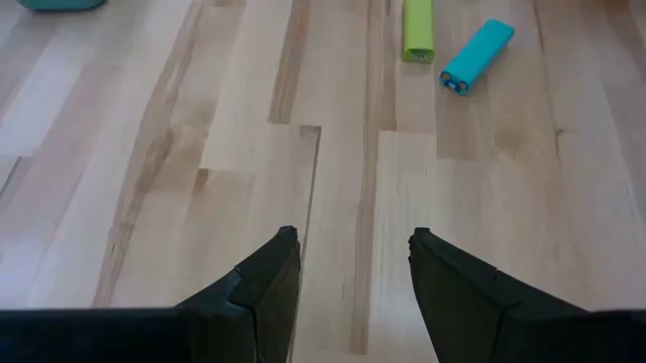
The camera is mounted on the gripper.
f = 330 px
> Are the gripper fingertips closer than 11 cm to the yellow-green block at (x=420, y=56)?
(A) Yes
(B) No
B
